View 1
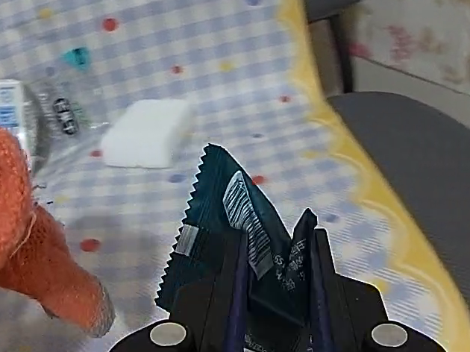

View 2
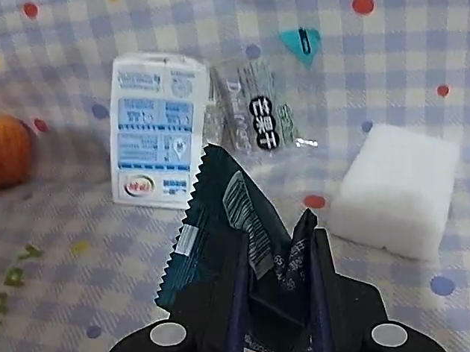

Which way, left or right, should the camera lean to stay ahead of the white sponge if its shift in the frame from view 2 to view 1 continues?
left

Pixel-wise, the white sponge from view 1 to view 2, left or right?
right

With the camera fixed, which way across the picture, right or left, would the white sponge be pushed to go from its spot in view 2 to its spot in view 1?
left

